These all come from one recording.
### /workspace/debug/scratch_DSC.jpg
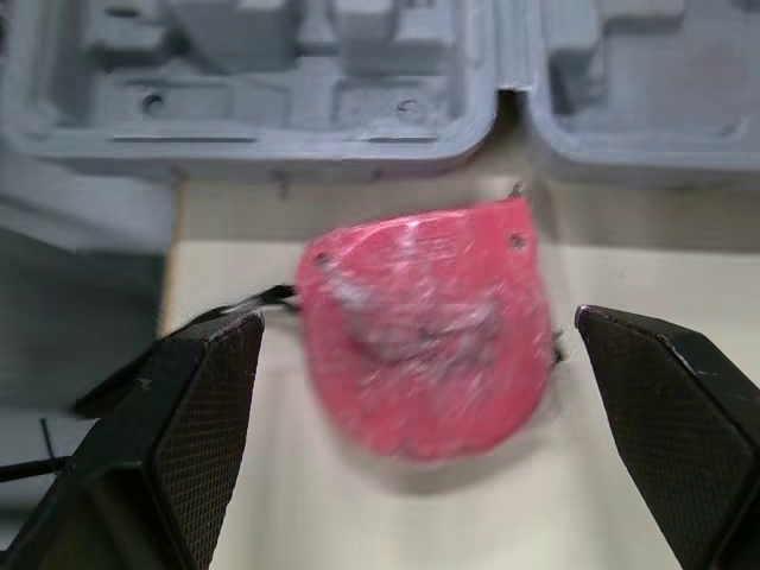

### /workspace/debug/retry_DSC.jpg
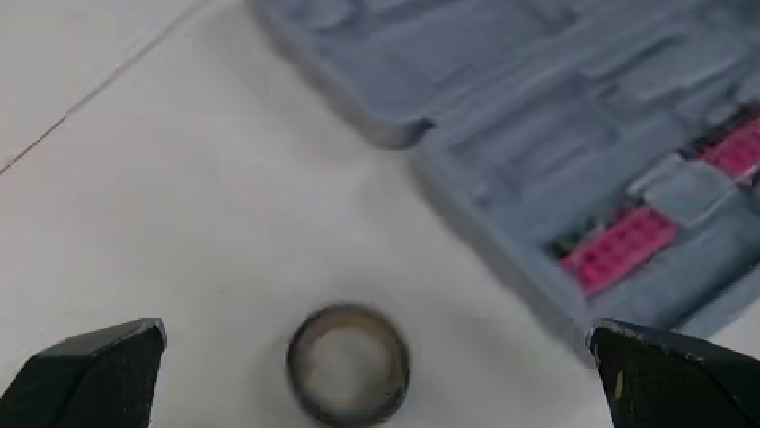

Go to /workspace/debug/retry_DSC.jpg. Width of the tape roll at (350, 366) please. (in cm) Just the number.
4.5

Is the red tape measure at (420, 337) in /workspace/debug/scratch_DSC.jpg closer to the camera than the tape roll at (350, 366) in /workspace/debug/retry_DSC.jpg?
yes

